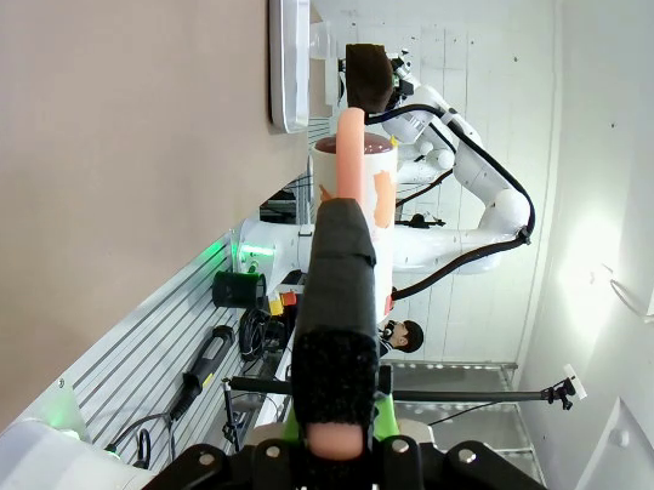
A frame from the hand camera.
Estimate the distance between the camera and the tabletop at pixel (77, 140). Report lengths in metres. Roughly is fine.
roughly 0.26 meters
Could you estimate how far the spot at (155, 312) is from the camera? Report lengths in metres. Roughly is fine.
roughly 0.66 meters
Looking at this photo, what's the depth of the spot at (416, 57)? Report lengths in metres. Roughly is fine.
roughly 3.66 meters
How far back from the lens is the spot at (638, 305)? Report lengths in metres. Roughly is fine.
roughly 2.18 meters
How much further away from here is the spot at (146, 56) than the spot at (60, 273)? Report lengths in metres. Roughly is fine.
roughly 0.09 meters
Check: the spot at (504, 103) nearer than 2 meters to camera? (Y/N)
N
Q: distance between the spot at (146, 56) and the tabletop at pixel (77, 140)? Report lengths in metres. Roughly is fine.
roughly 0.12 meters
